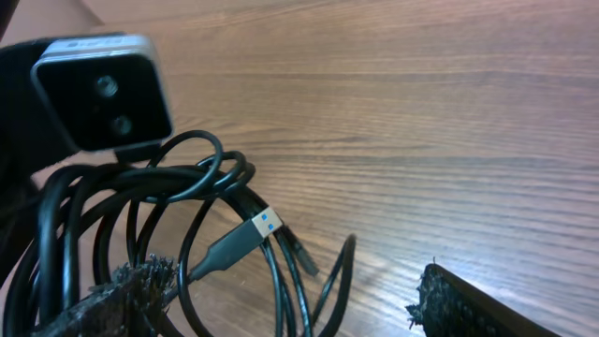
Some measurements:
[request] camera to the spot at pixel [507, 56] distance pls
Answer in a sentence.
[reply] From the lens, the spot at pixel [507, 56] is about 32.1 cm away.
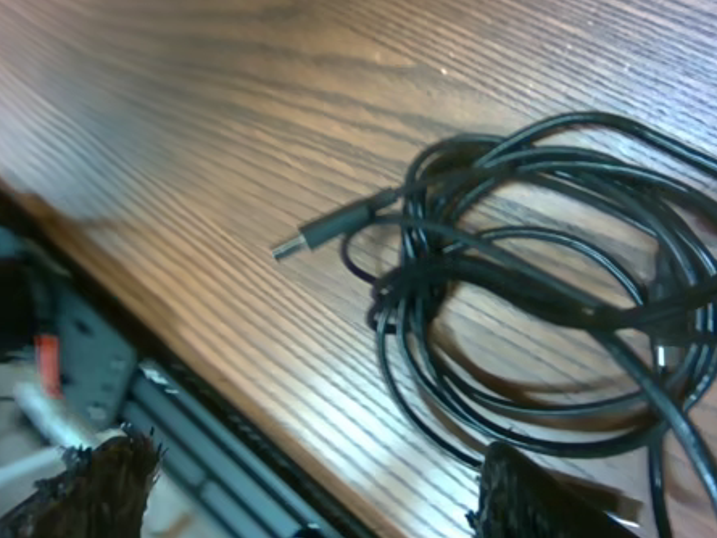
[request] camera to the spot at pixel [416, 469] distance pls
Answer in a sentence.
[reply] From the lens, the spot at pixel [416, 469] is about 25.2 cm away.
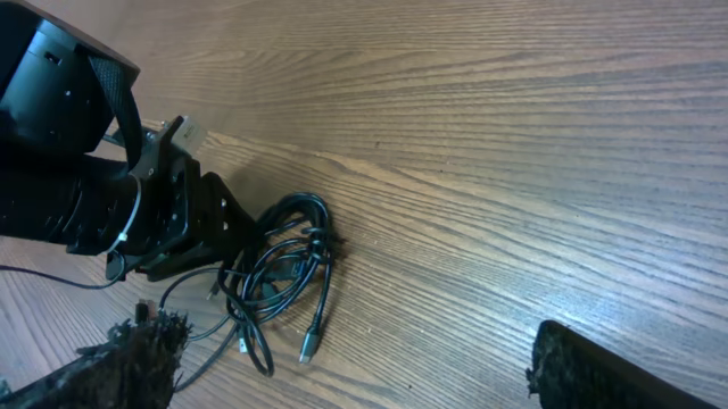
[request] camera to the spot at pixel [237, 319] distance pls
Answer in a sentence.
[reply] From the lens, the spot at pixel [237, 319] is about 32.3 cm away.
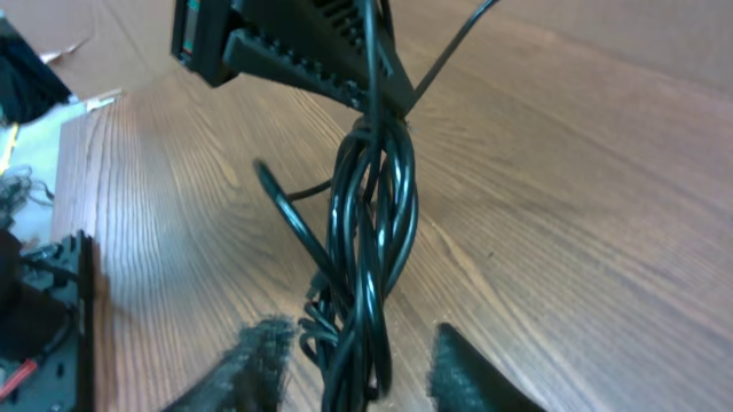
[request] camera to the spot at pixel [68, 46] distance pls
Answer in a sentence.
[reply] From the lens, the spot at pixel [68, 46] is about 68.3 cm away.
